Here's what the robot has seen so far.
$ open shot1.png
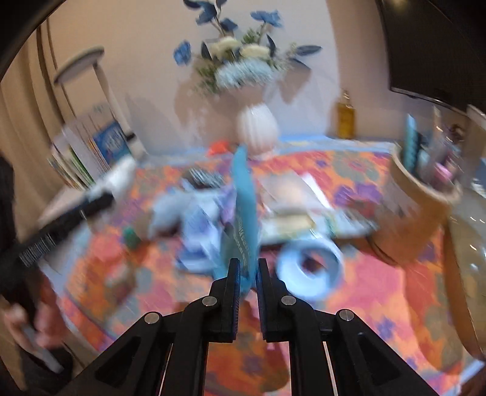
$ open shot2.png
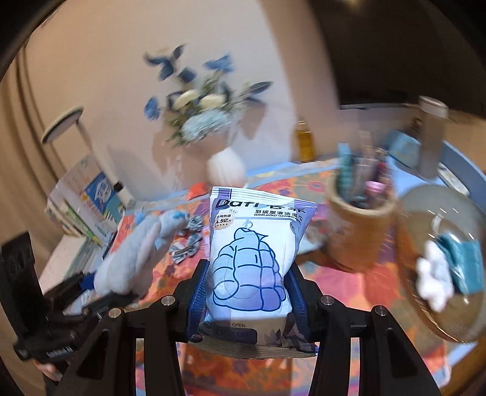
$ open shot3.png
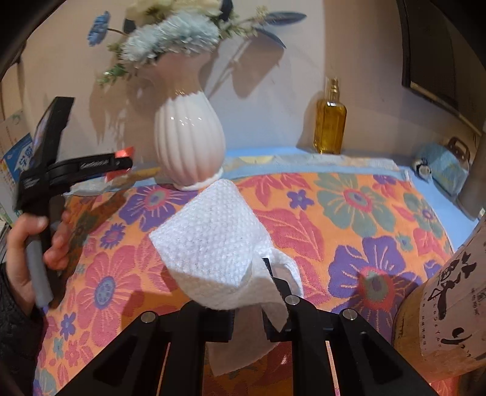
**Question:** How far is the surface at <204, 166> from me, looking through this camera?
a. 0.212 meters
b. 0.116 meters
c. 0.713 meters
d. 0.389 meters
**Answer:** a. 0.212 meters

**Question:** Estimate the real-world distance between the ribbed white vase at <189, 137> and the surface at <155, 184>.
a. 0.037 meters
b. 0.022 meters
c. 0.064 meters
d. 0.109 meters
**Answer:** d. 0.109 meters

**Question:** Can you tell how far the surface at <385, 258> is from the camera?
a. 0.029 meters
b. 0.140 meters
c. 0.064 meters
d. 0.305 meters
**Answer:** b. 0.140 meters

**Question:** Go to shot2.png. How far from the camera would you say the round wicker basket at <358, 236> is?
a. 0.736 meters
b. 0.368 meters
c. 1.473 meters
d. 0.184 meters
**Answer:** d. 0.184 meters

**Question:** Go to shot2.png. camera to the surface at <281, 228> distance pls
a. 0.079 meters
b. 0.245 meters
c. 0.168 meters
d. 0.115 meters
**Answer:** d. 0.115 meters

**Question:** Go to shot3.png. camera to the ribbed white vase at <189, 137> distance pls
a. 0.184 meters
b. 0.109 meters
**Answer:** a. 0.184 meters

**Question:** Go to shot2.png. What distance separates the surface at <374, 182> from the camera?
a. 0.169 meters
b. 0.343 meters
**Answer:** a. 0.169 meters

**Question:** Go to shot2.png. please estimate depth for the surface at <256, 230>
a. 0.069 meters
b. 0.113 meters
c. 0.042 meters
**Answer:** b. 0.113 meters

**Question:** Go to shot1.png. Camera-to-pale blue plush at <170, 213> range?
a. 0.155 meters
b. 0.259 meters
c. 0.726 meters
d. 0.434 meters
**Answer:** b. 0.259 meters

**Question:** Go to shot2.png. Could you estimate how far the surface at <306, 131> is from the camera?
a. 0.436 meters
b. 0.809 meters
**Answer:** a. 0.436 meters

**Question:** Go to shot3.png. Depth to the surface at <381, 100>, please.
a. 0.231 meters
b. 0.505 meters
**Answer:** a. 0.231 meters

